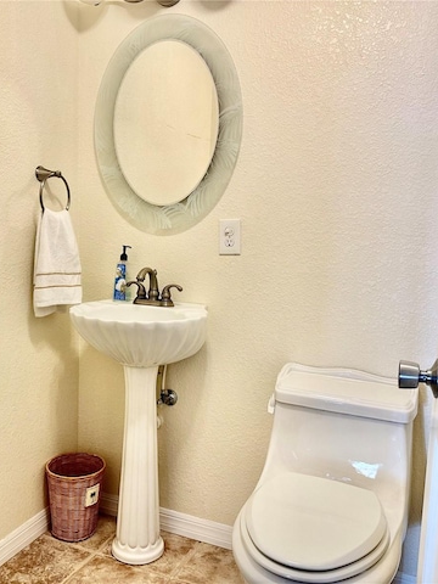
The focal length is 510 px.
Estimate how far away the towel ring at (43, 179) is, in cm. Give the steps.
Opposite edges: (36, 167), (43, 213)
Real span ~ 17.0 cm
Apparent span = sqrt((43 - 36)**2 + (213 - 167)**2) = 47 px
Distance = focal length * real span / apparent span = 510 * 17.0 / 47 = 184.5 cm
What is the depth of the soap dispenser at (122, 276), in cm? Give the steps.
Opposite edges: (124, 245), (119, 300)
Real span ~ 21.7 cm
Apparent span = sqrt((124 - 119)**2 + (300 - 245)**2) = 55 px
Distance = focal length * real span / apparent span = 510 * 21.7 / 55 = 201.2 cm
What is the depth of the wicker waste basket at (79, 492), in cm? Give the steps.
Opposite edges: (75, 452), (75, 542)
Real span ~ 34.0 cm
Apparent span = 542 - 452 = 90 px
Distance = focal length * real span / apparent span = 510 * 34.0 / 90 = 192.7 cm
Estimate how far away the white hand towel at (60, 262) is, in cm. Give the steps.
Opposite edges: (47, 207), (47, 315)
Real span ~ 38.8 cm
Apparent span = 315 - 207 = 108 px
Distance = focal length * real span / apparent span = 510 * 38.8 / 108 = 183.2 cm
